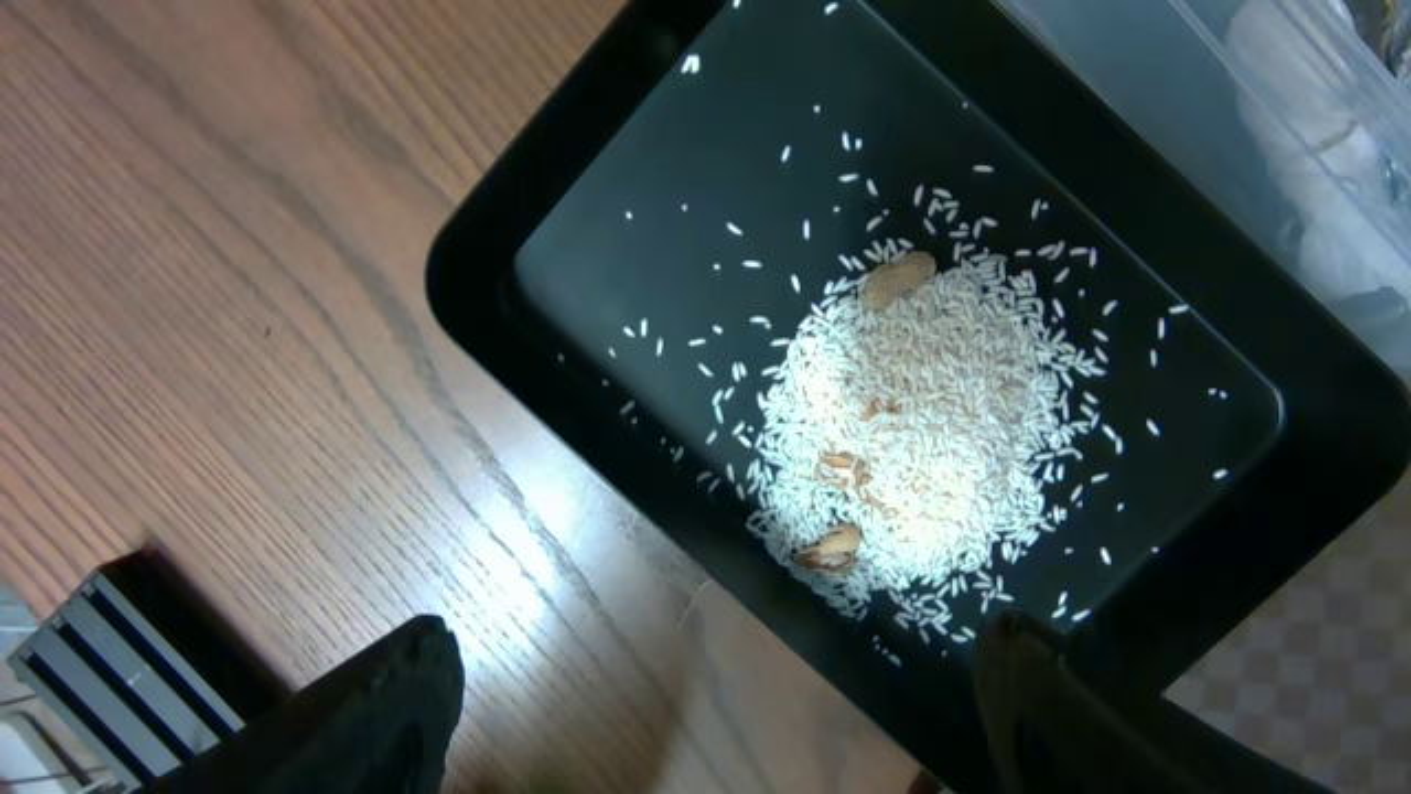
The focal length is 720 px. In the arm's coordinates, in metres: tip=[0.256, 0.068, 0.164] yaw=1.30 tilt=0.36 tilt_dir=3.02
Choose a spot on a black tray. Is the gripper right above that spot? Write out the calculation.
Black tray: pixel (556, 267)
Spot straight below the gripper: (734, 444)
Gap right in the image: about -0.067 m
Gap up in the image: about 0.065 m
Image right, in the arm's axes = (cos(yaw), sin(yaw)) = (cos(1.30), sin(1.30)) = (0.267, 0.964)
Image up, in the arm's axes = (-sin(yaw), cos(yaw)) = (-0.964, 0.267)
Move = gap right * image right + gap up * image up = -0.067 * (0.267, 0.964) + 0.065 * (-0.964, 0.267) = (-0.081, -0.047) m
New position = tip + move = (0.256, 0.068) + (-0.081, -0.047) = (0.175, 0.021) m
Length of the move = sqrt((-0.081)^2 + (-0.047)^2) = 0.094 m
Lined up (within 0.02 m)? 0.094 >= 0.02, so no
